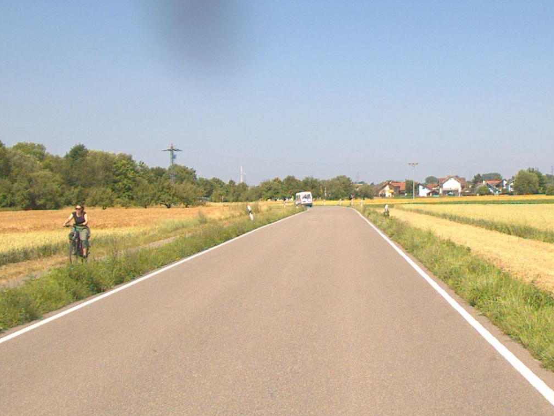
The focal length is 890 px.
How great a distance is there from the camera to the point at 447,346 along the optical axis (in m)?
8.98

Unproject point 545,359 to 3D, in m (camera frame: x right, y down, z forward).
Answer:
(2.45, 1.32, 7.96)

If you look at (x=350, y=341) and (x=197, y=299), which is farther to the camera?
(x=197, y=299)

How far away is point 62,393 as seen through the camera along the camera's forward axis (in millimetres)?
7358

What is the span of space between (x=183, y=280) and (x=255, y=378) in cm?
965

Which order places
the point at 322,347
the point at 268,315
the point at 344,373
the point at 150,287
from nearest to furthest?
1. the point at 344,373
2. the point at 322,347
3. the point at 268,315
4. the point at 150,287

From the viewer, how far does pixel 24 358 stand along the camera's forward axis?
29.8 feet

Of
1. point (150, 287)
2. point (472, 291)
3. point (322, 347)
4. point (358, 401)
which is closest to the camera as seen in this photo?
point (358, 401)

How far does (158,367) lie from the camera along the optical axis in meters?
8.14

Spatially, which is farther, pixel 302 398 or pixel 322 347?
pixel 322 347

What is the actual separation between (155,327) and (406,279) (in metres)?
6.47

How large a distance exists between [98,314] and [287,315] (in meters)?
2.82

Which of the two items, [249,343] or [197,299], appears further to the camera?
[197,299]

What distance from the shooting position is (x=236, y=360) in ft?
27.0

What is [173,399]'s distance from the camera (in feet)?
22.4

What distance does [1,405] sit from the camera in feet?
23.0

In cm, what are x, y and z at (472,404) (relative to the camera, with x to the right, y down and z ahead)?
(143, 137, 644)

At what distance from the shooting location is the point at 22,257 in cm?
2686

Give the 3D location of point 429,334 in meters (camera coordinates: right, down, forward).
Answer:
(1.68, 1.34, 9.77)

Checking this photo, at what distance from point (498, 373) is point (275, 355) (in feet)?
7.07

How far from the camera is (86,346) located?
978 cm

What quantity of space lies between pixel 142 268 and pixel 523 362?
1245 cm

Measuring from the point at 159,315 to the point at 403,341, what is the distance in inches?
151
